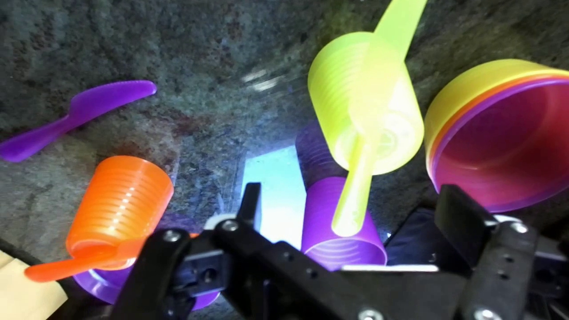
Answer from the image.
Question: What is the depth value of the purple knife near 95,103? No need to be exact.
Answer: 271 mm

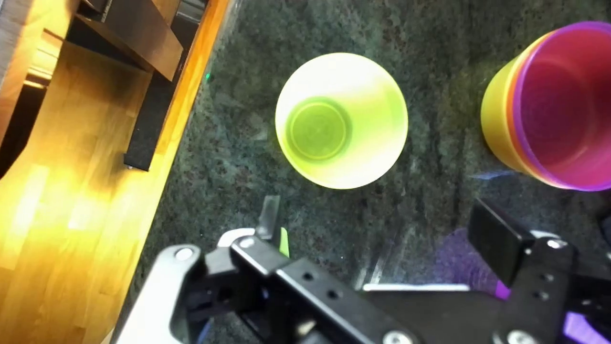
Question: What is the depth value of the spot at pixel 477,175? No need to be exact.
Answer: 306 mm

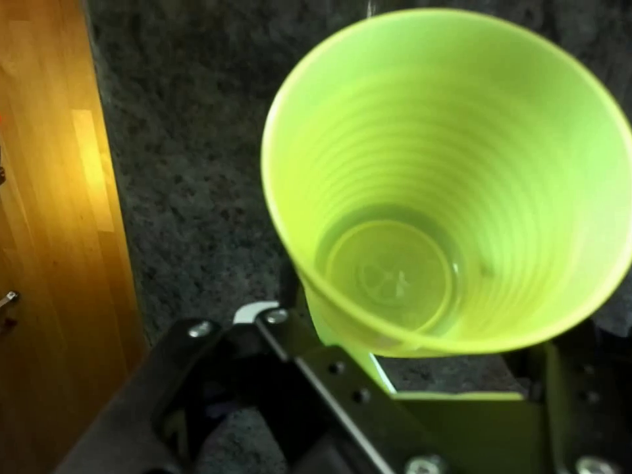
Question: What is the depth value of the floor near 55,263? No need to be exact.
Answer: 1400 mm

